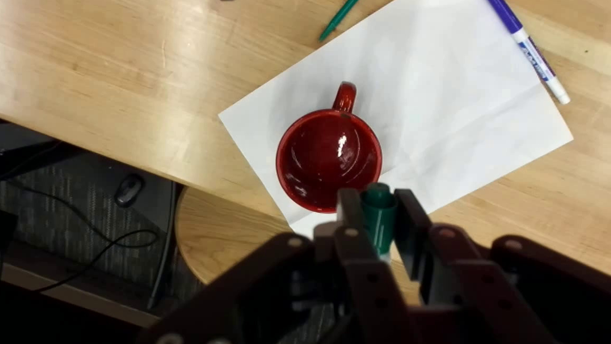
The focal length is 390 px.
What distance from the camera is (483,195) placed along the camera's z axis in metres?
0.417

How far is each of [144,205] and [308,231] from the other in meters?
1.070

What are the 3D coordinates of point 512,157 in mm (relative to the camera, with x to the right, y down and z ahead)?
(217, -15, 403)

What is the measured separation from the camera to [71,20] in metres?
0.384

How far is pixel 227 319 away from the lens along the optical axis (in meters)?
0.088

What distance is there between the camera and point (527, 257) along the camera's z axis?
0.371ft

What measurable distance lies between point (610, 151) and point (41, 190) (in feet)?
5.246

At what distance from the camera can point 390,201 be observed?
0.161m

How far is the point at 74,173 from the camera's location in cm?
136.0

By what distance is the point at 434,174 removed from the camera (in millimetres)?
409

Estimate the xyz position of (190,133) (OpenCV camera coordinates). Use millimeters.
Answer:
(-121, -40, 408)

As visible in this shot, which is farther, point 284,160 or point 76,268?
point 76,268

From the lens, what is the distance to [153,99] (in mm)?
400

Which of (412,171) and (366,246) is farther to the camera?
(412,171)

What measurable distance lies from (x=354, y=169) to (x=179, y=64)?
0.204 meters

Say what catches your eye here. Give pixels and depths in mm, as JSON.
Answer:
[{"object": "green marker", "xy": [379, 222], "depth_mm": 156}, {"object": "dark red mug", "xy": [330, 154], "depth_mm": 389}]

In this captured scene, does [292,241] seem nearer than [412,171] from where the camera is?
Yes

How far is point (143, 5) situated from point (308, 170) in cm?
22.7
